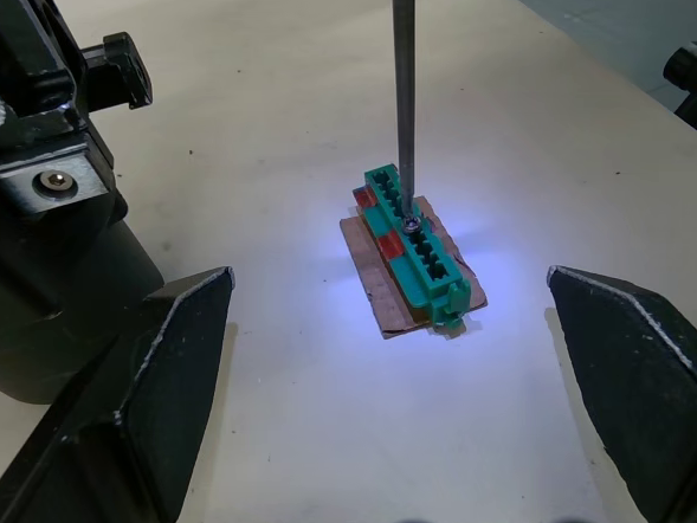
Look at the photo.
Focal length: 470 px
is there a green block here
Write 1 for yes and 0 for no.
1
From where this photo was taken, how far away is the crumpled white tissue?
Not in this picture
